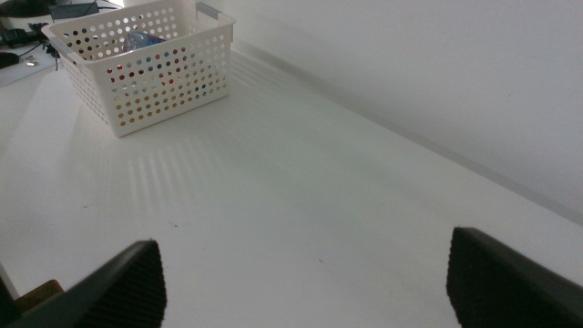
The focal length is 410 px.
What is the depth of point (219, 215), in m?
0.53
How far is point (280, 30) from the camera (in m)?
0.87
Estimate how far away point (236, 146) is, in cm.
64.6
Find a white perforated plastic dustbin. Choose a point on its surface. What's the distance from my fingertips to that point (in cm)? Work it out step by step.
Where the fingertips would meet: pixel (310, 277), depth ~ 11.9 cm
White perforated plastic dustbin: pixel (140, 86), depth ~ 65.0 cm
Ahead = object depth - fingertip depth = 65.0 - 11.9 = 53.1 cm
Right of the fingertips ~ -23.5 cm
Down from the fingertips ~ -15.8 cm
Total distance = sqrt(ahead**2 + right**2 + down**2) = sqrt(53.1**2 + (-23.5)**2 + (-15.8)**2) = 60.2 cm
